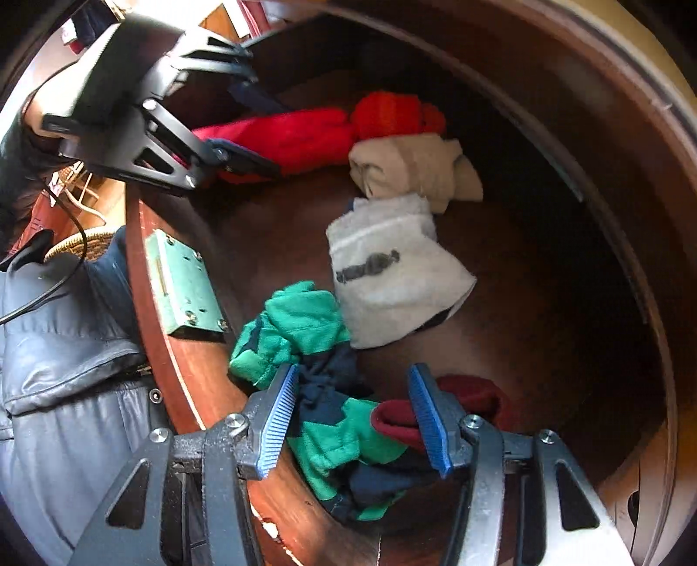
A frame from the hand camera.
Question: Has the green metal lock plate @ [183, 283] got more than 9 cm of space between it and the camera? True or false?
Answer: true

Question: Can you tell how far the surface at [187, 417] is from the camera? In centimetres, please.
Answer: 8.9 cm

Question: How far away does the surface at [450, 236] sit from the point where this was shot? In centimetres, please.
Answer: 17.4 cm

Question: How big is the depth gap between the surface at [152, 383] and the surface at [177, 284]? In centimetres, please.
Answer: 4.8 cm

